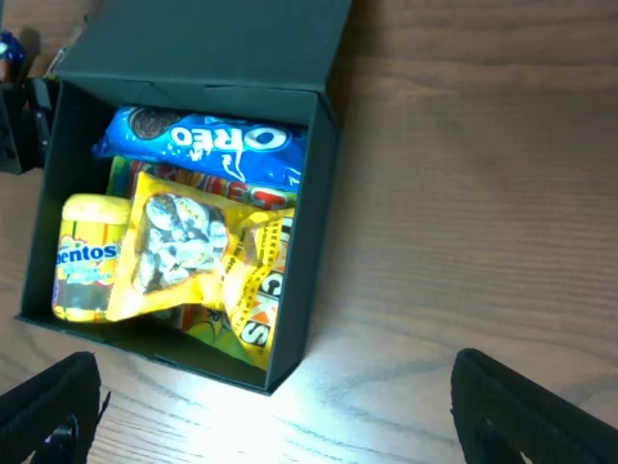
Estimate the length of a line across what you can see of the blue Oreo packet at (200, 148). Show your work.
Physical size ~ 4.0 cm
Opposite edges: (196, 171), (206, 116)
Size in pixels = sqrt((206 - 196)**2 + (171 - 116)**2) = 56 px
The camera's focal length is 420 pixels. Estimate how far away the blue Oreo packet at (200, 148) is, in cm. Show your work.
Depth = focal length * physical size / size in pixels = 420 * 4.0 / 56 = 30.0 cm
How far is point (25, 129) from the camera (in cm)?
30.7
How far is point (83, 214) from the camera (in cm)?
29.7
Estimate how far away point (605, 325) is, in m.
0.260
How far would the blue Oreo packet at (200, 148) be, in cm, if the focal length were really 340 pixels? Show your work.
Depth = focal length * physical size / size in pixels = 340 * 4.0 / 56 = 24.3 cm
